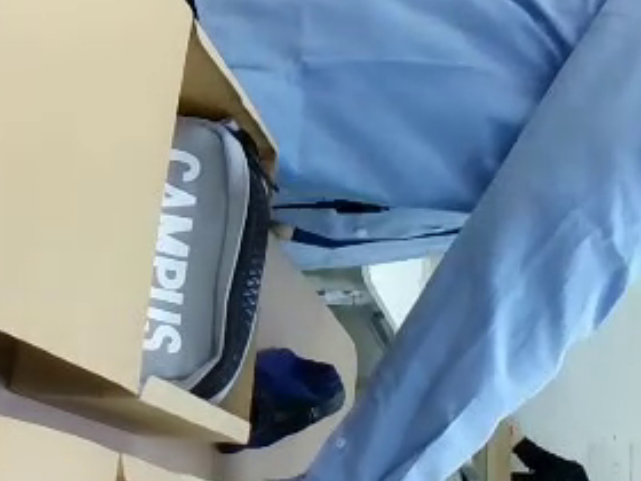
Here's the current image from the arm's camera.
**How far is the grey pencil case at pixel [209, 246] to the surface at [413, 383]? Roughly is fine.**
approx. 19 cm

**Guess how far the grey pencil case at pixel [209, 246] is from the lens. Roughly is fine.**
approx. 58 cm

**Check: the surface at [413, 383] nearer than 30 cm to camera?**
nope

